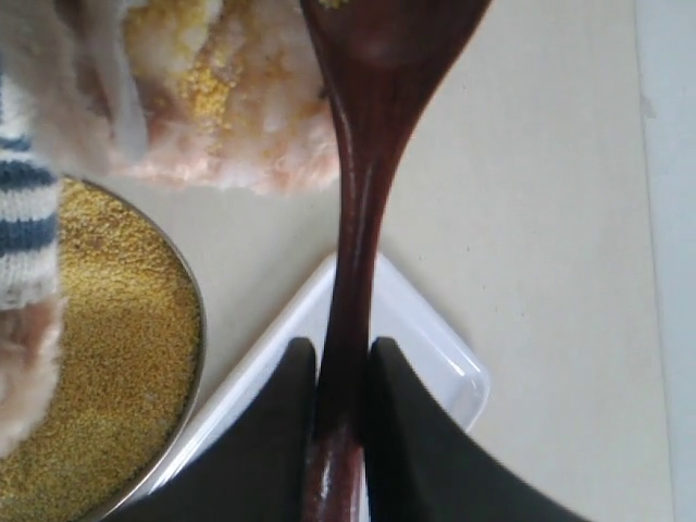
### At what distance from the camera does the point at column 140, row 136 appear in m? Return JSON.
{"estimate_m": 0.097}

### What's the range from the camera to the point at column 207, row 76 in m? Return JSON.
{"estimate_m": 0.114}

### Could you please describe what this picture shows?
A gripper holds a dark brown wooden spoon above a white tray, beside a round container of small yellow grains and something pale and fluffy with grains on it.

### Not the pixel distance, the real one: how far is the point at column 207, row 76 from the wooden spoon at column 353, row 250 in m? Return JSON.
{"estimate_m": 0.049}

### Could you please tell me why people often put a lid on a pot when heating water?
A lid keeps heat in, so the water boils sooner.

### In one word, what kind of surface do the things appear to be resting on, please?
Table

### Can you tell how far the point at column 443, row 296 is from the camera in m? Return JSON.
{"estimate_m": 0.377}

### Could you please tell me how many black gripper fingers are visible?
Two fingers

